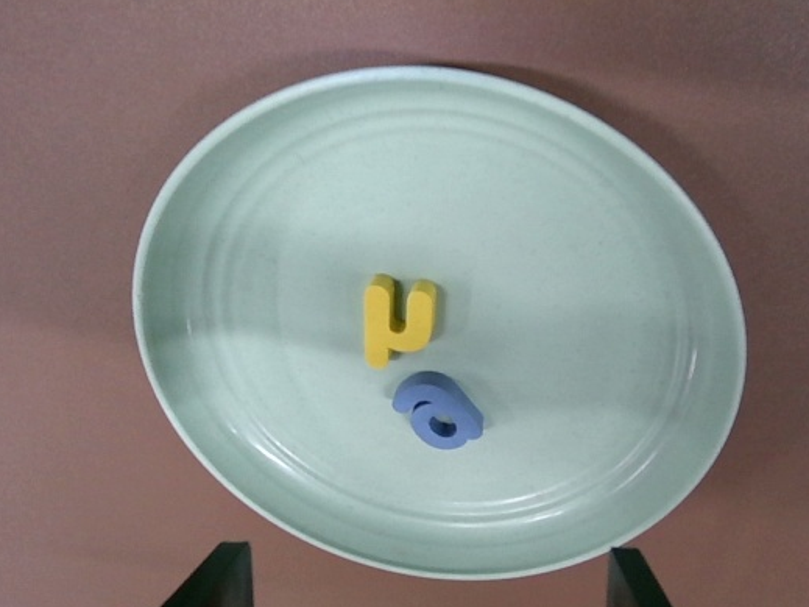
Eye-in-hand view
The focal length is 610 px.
Am I, at my fingertips, closer than 46 millimetres to the yellow hooked letter at (x=379, y=323)? Reply YES or NO.

NO

The green plate at (x=589, y=233) within 50 millimetres of the fingers' ends? Reply YES or NO.

NO

